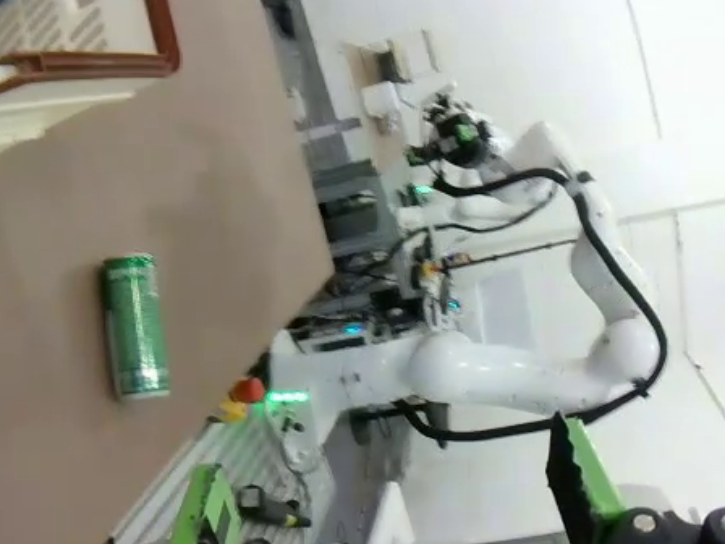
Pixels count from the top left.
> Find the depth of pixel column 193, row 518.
4.4 inches.
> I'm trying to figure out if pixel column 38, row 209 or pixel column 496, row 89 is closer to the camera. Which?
Pixel column 38, row 209.
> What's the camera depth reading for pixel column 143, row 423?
21.4 inches.
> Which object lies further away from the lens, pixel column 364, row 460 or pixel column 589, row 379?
Pixel column 364, row 460.
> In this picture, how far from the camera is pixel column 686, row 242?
171.0 inches.
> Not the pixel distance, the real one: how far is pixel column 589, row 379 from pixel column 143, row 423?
28.4 inches.
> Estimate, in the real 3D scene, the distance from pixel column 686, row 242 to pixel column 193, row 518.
198.1 inches.
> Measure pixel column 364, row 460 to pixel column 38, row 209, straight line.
146.7 inches.
